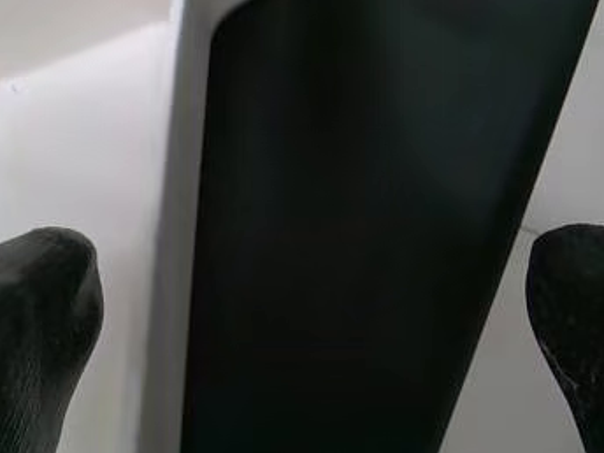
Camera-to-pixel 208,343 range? 16.2 cm.
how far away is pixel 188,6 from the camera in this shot 16.6 cm.
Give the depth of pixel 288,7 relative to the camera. 20.8 cm.
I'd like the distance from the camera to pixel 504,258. 17.9 cm.
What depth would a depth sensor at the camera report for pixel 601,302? 8.7 cm.
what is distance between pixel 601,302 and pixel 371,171 10.0 cm.
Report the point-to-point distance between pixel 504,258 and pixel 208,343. 7.5 cm.
